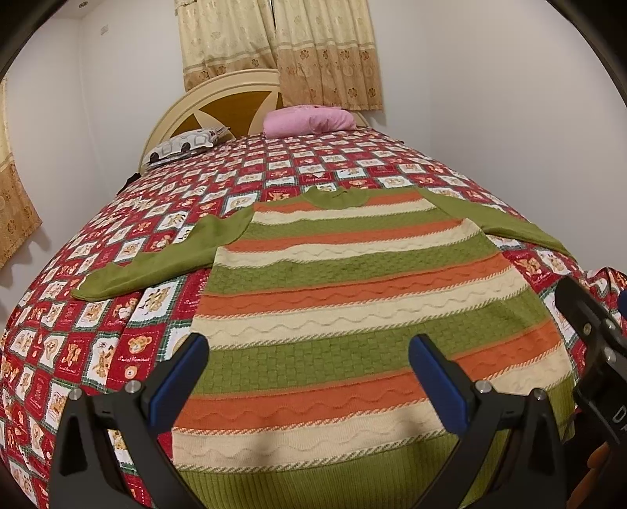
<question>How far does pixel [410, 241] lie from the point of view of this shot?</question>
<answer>About 0.312 meters</answer>
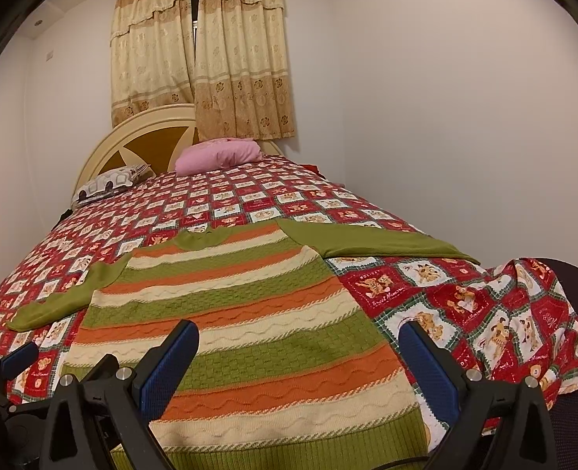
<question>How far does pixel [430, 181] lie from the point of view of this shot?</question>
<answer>About 1.245 meters</answer>
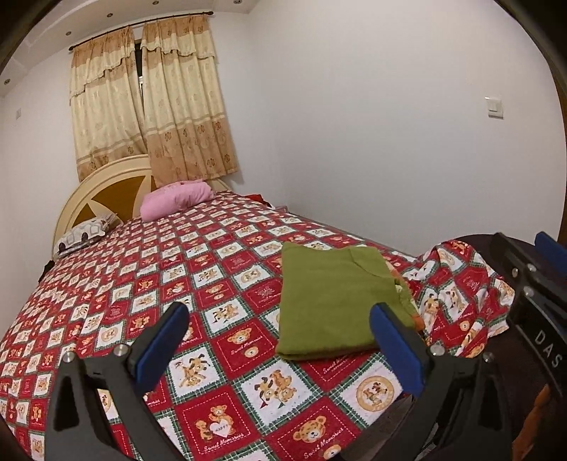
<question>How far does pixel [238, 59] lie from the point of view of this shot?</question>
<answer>About 1.592 meters</answer>
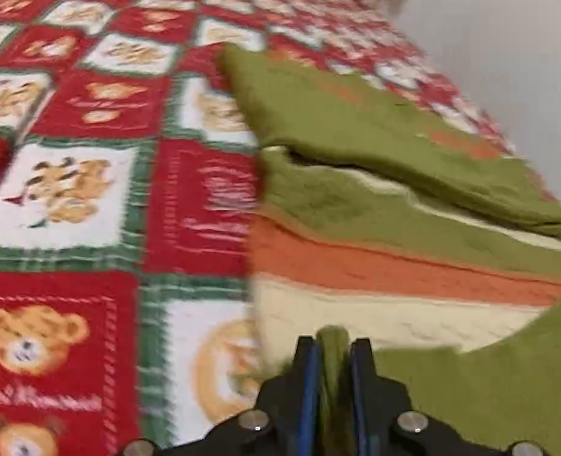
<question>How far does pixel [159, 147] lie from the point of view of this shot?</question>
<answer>About 0.197 meters</answer>
